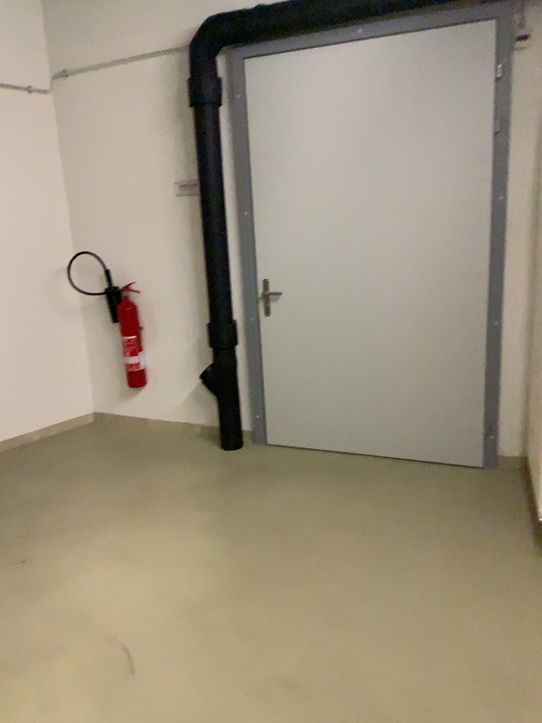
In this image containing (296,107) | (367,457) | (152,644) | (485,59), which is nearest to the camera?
(152,644)

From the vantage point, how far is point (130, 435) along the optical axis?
424cm

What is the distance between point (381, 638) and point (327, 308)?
1.93 metres

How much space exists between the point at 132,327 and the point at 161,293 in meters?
0.36

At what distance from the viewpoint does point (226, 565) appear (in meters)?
2.61

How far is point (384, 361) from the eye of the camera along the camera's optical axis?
3.49 m

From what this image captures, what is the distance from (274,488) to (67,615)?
1.30 metres

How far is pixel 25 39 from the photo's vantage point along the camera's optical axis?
12.8 feet

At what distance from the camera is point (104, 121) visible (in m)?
3.99

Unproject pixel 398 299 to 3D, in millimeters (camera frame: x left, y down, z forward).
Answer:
(-722, -305, 3375)

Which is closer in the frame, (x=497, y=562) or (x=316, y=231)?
(x=497, y=562)

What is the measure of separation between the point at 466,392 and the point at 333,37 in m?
2.04

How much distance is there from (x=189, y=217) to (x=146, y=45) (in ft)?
3.50

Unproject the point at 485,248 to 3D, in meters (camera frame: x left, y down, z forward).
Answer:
(-1.12, -0.55, 3.12)

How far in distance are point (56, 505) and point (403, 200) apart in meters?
2.50

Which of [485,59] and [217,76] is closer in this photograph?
[485,59]

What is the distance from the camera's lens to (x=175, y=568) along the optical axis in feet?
8.57

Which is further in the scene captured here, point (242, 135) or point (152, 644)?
point (242, 135)

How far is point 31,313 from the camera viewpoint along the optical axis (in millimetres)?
4117

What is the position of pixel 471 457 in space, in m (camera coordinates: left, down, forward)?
(-1.15, 0.59, 3.41)

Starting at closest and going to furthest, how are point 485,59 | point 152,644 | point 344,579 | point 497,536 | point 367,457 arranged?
1. point 152,644
2. point 344,579
3. point 497,536
4. point 485,59
5. point 367,457

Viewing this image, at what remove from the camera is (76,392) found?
177 inches

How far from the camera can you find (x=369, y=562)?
8.43 ft
